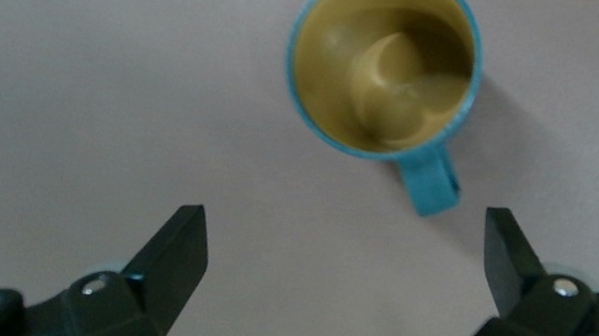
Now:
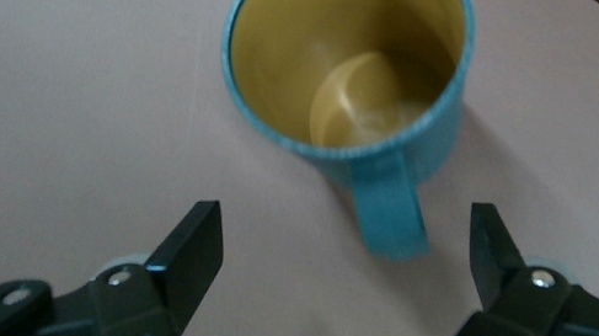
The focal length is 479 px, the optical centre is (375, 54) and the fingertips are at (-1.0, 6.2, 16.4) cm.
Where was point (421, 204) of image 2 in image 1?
[451, 161]
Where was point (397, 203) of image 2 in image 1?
[436, 179]
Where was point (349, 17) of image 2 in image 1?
[374, 17]
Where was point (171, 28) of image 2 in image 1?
[218, 28]
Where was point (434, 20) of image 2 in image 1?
[446, 16]
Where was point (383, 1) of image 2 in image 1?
[401, 3]
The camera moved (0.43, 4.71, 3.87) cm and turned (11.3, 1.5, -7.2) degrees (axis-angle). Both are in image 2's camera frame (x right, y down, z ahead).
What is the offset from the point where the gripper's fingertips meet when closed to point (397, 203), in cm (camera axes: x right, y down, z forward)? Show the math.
Match in image 1: (436, 179)
Lens distortion: small
Without the rotation = (436, 179) rotated by (-11.3, -1.5, 7.2) degrees = (404, 293)
Disparity in y = 293 - 203 = 90 px
Pixels from centre = 293 - 54 = 239 px
Depth = (focal length · move down - pixels from centre · move ahead) / disparity = (479 · 4.71 - 239 · 3.87) / 90 = (2256.09 - 924.93) / 90 = 1331.16 / 90 = 14.8 cm
Right of the camera = (x - centre x) · depth / focal length = (397 - 375) · 14.8 / 479 = 0.7 cm
Down from the camera = (y - centre y) · depth / focal length = (203 - 54) · 14.8 / 479 = 4.6 cm
From the fingertips = (right, down, depth) - fingertips = (0.7, 4.6, 14.8) - (-1.0, 6.2, 16.4) = (1.7, -1.6, -1.6) cm
Between the fingers? maybe
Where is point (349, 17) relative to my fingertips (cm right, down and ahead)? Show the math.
Match in image 1: (374, 17)
Lens distortion: small
Without the rotation = (374, 17) rotated by (-11.3, -1.5, 7.2) degrees = (360, 111)
Disparity in y = 111 - 17 = 94 px
Pixels from centre = 111 - 54 = 57 px
Depth = (focal length · move down - pixels from centre · move ahead) / disparity = (479 · 4.71 - 57 · 3.87) / 94 = (2256.09 - 220.59) / 94 = 2035.5 / 94 = 21.7 cm
Right of the camera = (x - centre x) · depth / focal length = (349 - 375) · 21.7 / 479 = -1.2 cm
Down from the camera = (y - centre y) · depth / focal length = (17 - 54) · 21.7 / 479 = -1.7 cm
From the fingertips = (right, down, depth) - fingertips = (-1.2, -1.7, 21.7) - (-1.0, 6.2, 16.4) = (-0.2, -7.9, 5.3) cm
Between the fingers? no
